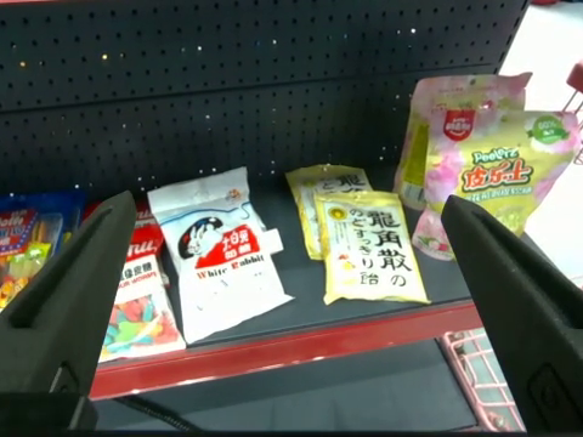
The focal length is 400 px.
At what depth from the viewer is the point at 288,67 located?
0.556 metres

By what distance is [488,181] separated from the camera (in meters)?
0.510

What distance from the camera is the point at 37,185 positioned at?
576 mm

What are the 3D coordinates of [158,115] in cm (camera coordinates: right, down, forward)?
(-18.8, -14.5, 55.4)

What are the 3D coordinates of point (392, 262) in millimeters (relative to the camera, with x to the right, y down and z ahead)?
(133, 59, 538)

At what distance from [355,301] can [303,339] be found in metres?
0.083

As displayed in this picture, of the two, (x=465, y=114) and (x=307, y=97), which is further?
(x=307, y=97)

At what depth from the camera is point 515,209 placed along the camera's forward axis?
532 millimetres

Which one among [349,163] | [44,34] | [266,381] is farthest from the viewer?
[266,381]

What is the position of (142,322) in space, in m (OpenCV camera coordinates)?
(-0.176, 0.123, 0.458)

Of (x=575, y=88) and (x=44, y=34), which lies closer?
(x=44, y=34)

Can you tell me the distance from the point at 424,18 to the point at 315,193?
0.281 metres

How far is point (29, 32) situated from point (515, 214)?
63.6 centimetres

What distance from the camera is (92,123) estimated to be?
1.759 ft

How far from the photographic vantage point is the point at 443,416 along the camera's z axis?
820 millimetres

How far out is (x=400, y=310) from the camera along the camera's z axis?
51.3cm

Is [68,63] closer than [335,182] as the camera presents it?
Yes

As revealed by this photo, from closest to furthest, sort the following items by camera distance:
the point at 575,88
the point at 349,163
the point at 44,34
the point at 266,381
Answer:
the point at 44,34 → the point at 575,88 → the point at 349,163 → the point at 266,381

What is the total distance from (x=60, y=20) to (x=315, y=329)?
0.474 m

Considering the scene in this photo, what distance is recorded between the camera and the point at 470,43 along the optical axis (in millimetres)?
604

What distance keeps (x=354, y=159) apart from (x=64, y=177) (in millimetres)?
466

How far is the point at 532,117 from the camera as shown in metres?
0.492

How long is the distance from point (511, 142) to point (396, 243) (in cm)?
18.3
